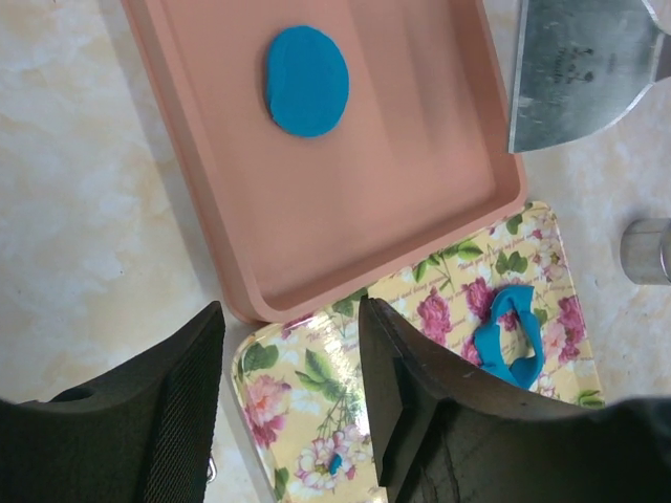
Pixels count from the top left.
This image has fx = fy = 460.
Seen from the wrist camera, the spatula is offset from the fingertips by 15 cm right.
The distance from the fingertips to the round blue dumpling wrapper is 18 cm.
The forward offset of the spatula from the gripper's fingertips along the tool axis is 15 cm.
